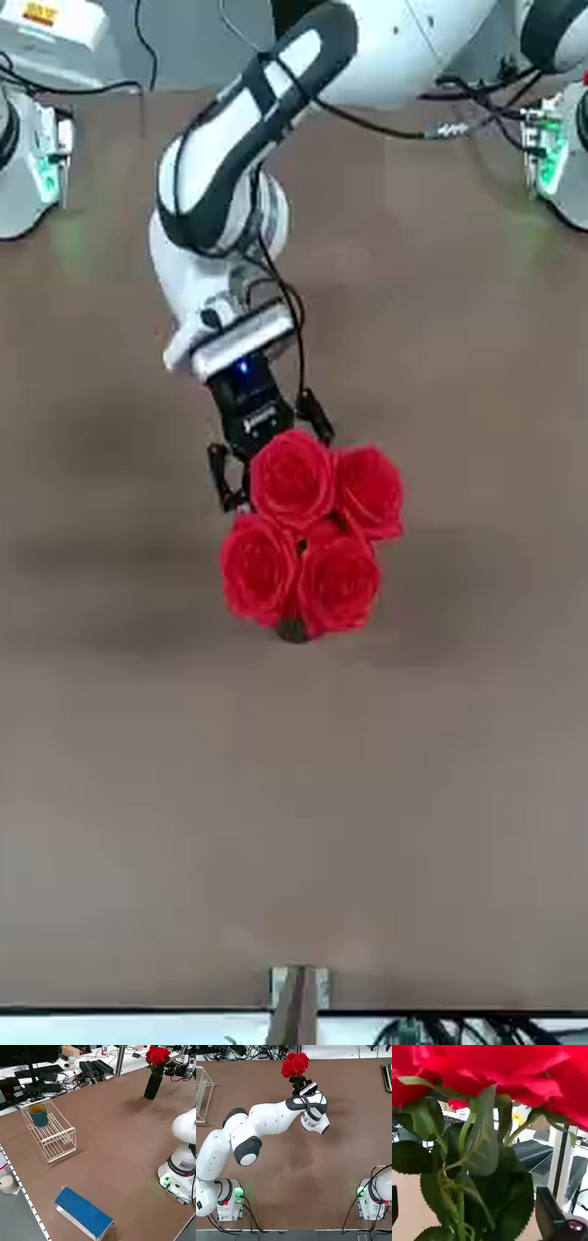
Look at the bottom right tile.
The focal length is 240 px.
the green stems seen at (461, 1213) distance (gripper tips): 2.3 centimetres
